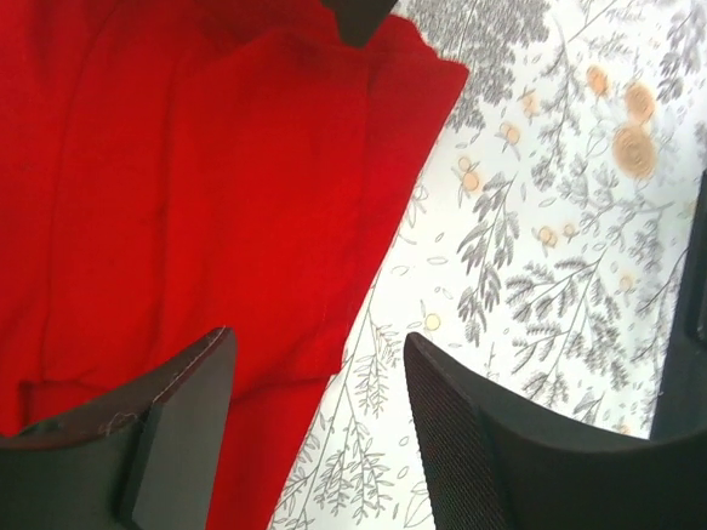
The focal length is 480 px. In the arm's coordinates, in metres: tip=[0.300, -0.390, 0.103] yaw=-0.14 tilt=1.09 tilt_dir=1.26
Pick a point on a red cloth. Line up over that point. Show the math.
Red cloth: at (175, 164)
Going straight down, the gripper lands at: (274, 349)
Error right in the image ≈ -0.046 m
Error up in the image ≈ 0.082 m
Image right, in the arm's axes = (cos(yaw), sin(yaw)) = (cos(-0.14), sin(-0.14)) = (0.990, -0.140)
Image up, in the arm's axes = (-sin(yaw), cos(yaw)) = (0.140, 0.990)
Move = error right × image right + error up × image up = -0.046 × (0.990, -0.140) + 0.082 × (0.140, 0.990) = (-0.034, 0.088) m
Target = tip + move = (0.300, -0.390) + (-0.034, 0.088) = (0.266, -0.302) m
Length of the move = √((-0.034)² + 0.088²) = 0.094 m
Lined up to begin with (within 0.02 m)? 0.094 ≥ 0.02, so no
